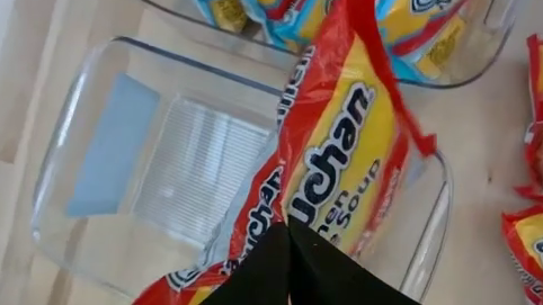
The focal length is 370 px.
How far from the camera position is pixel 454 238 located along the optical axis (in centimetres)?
29.6

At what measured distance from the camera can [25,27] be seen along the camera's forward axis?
0.355 metres

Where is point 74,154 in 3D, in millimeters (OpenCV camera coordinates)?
(-190, 2, 341)

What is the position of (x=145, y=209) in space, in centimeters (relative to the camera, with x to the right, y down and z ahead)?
(-11.7, 5.3, 32.9)

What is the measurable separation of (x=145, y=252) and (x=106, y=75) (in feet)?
0.562

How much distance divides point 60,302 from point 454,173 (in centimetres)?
37.6

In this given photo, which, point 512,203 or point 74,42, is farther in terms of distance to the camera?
point 74,42

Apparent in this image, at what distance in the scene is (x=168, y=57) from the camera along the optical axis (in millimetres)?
336

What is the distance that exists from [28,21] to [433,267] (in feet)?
1.439

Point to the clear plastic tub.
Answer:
(159, 157)

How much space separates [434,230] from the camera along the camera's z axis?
0.299 m

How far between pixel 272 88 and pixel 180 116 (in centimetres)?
8.7

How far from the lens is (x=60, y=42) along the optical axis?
0.349 meters

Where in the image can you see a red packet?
[338, 146]

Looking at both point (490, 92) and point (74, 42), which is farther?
point (74, 42)

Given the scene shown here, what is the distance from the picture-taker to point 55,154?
34.3cm

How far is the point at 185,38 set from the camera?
1.099ft

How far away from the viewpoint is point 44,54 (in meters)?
0.351
